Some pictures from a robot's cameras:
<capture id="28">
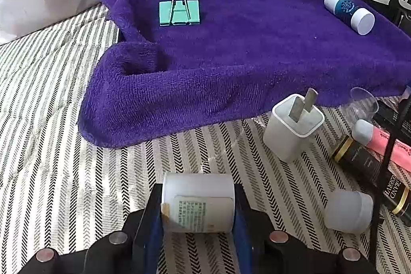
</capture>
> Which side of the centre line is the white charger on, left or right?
Right
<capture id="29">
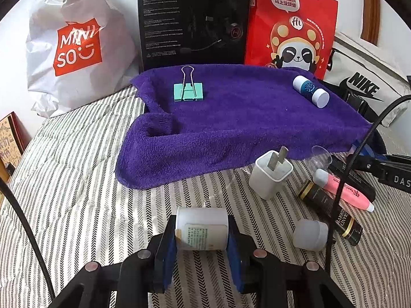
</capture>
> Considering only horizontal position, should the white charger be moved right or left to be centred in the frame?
Left
